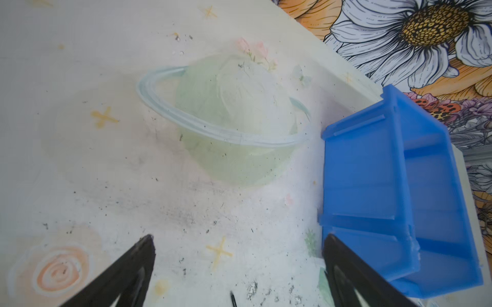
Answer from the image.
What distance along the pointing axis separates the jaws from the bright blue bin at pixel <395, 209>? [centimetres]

Along the gripper's pointing direction, the bright blue bin at pixel <395, 209> lies ahead of the fingertips by 7.1 centimetres.

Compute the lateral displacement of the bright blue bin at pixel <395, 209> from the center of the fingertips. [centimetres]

Measured sideways from the fingers, the position of the bright blue bin at pixel <395, 209> is 16.3 centimetres to the right.

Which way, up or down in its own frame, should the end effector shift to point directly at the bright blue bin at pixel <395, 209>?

For pointing at the bright blue bin at pixel <395, 209>, the required vertical shift in the gripper's frame is down.

